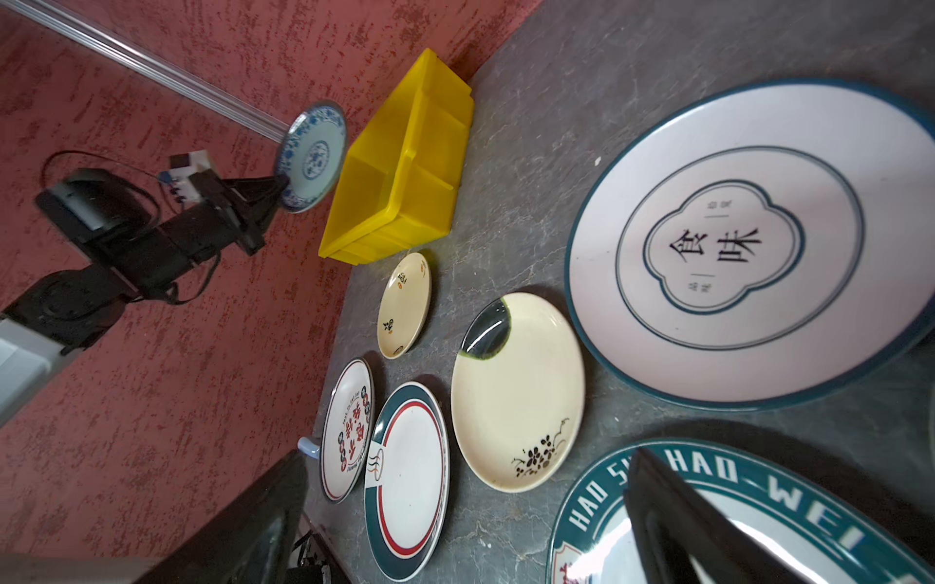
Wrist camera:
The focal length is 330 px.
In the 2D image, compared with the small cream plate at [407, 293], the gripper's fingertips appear lower.
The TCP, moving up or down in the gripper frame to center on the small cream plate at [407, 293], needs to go 16 cm down.
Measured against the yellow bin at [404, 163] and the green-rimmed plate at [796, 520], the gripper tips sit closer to the green-rimmed plate.
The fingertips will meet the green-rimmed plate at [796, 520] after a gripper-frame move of 14 cm to the right, 6 cm down and 2 cm forward.
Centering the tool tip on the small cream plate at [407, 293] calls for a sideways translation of 8 cm to the left.
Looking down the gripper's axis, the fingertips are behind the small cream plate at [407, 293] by 40 cm.
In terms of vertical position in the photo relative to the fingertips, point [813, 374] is further up.
